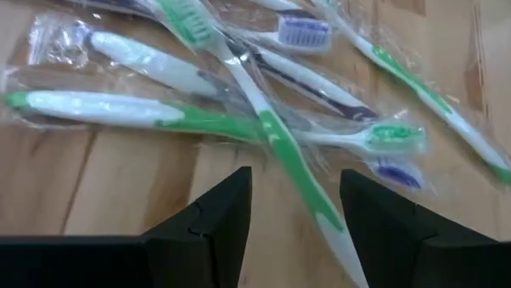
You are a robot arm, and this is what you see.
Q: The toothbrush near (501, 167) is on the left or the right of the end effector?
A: right
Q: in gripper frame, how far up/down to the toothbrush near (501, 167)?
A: 2.2 cm down
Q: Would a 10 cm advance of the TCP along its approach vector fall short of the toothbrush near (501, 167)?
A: no
